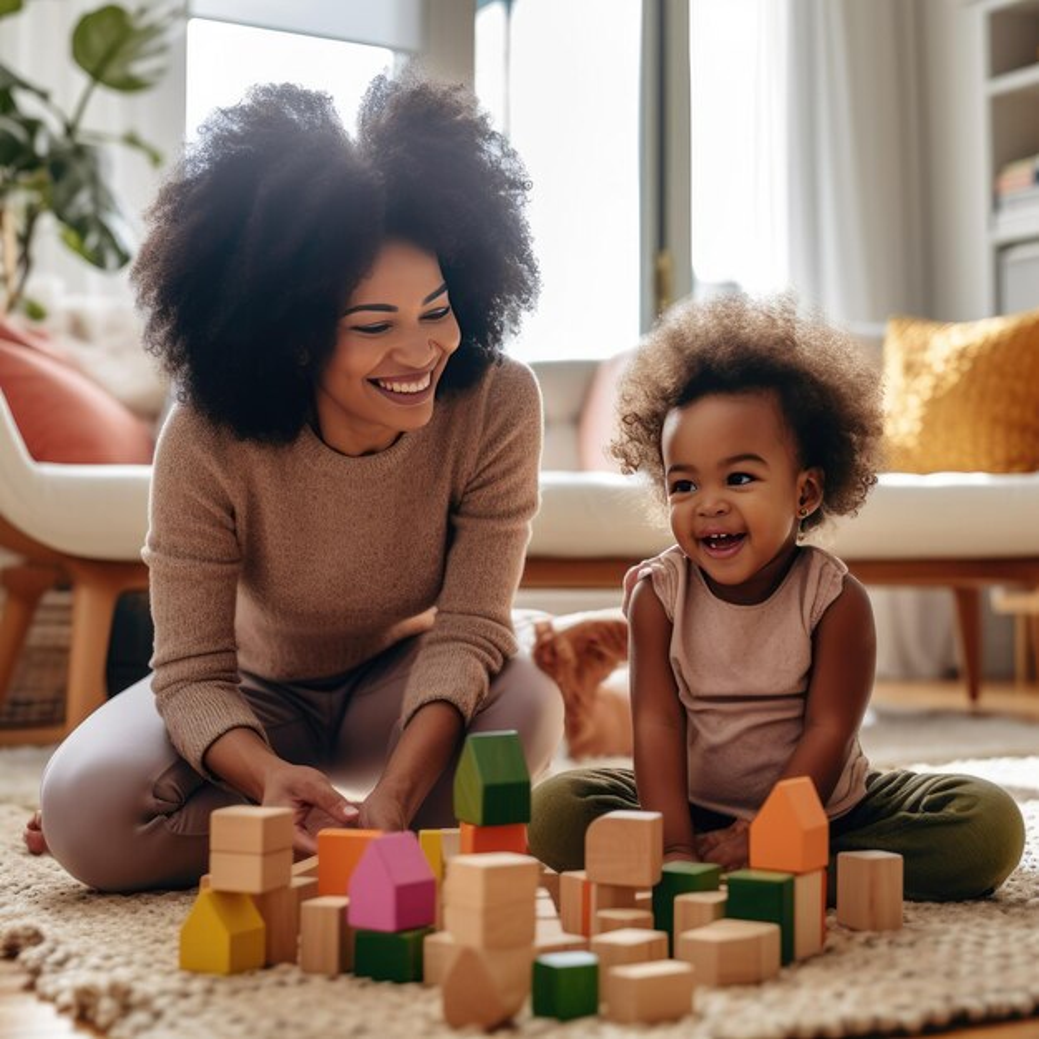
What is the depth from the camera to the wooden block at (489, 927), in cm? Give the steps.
Edges: (444, 928), (535, 921)
Physical span parallel to the image plane: about 5.2 cm
Span in pixels = sqrt((535 - 444)^2 + (928 - 921)^2) = 91 px
Focal length: about 1450 px
Distance from the camera = focal length * physical span / span in pixels = 1450 * 5.2 / 91 = 82.9 cm
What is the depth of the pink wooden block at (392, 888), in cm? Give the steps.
Edges: (391, 832), (391, 932)
Physical span parallel to the image plane: about 6.3 cm
Span in pixels = 932 - 832 = 100 px
Distance from the camera = focal length * physical span / span in pixels = 1450 * 6.3 / 100 = 91.3 cm
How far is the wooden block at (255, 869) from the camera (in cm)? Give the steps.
Edges: (208, 874), (291, 872)
Physical span parallel to the image plane: about 5.4 cm
Span in pixels = sqrt((291 - 208)^2 + (874 - 872)^2) = 83 px
Distance from the camera = focal length * physical span / span in pixels = 1450 * 5.4 / 83 = 94.3 cm
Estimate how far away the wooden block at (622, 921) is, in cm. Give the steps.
Edges: (593, 923), (652, 916)
Physical span parallel to the image plane: about 4.0 cm
Span in pixels = sqrt((652 - 593)^2 + (923 - 916)^2) = 59 px
Distance from the camera = focal length * physical span / span in pixels = 1450 * 4.0 / 59 = 98.3 cm
